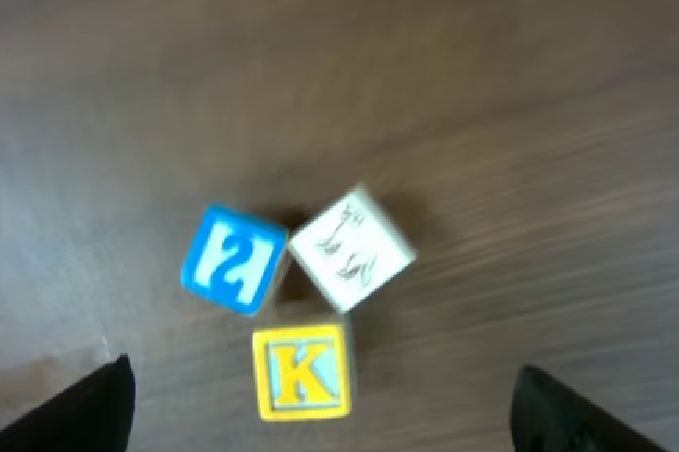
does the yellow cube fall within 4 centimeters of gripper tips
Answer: nope
